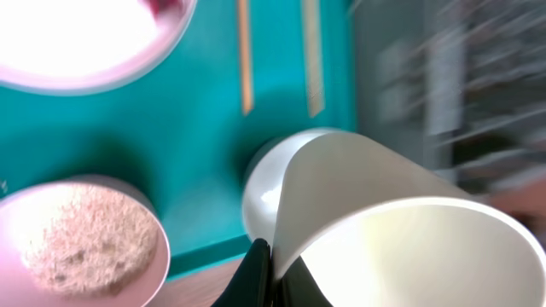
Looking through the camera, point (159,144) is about 0.23 meters away.
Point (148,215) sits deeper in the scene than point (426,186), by 0.16 meters.
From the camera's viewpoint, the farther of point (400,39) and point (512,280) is point (400,39).
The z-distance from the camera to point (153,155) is 0.23 meters.
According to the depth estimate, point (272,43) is 0.23 meters from the camera.
